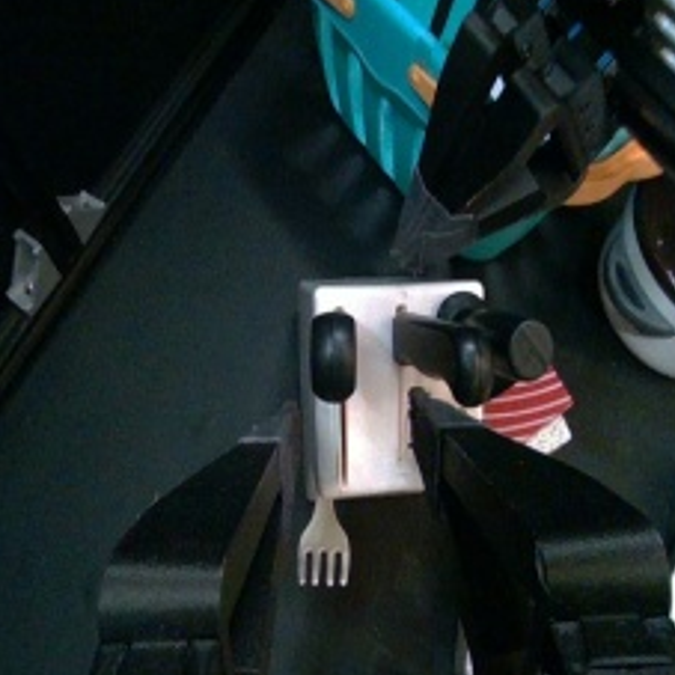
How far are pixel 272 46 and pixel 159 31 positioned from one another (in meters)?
0.104

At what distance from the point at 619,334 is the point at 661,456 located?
0.063 metres

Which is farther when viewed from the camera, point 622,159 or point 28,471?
point 28,471

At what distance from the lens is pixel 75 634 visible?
0.804 ft

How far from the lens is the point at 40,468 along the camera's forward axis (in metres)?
0.271

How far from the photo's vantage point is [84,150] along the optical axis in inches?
11.70

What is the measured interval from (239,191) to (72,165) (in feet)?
0.358

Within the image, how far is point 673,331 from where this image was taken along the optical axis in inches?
10.75

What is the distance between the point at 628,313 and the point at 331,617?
225 millimetres

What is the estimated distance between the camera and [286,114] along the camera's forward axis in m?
0.373

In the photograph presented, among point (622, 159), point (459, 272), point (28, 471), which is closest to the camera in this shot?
point (622, 159)

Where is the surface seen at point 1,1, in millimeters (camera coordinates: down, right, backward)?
(-120, -160, -220)

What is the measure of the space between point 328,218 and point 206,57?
139mm

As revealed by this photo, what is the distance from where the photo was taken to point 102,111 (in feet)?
0.987

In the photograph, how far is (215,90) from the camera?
0.371m

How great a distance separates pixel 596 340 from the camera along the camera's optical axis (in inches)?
12.62

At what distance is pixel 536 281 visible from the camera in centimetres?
33.2

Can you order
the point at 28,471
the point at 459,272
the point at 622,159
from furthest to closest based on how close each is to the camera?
the point at 459,272 > the point at 28,471 > the point at 622,159

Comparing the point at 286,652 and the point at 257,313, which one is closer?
the point at 286,652

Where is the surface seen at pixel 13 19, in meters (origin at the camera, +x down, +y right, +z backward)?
(-0.118, -0.160, -0.228)

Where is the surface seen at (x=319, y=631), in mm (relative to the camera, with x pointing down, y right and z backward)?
(121, -10, -253)

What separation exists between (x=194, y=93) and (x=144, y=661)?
0.347m
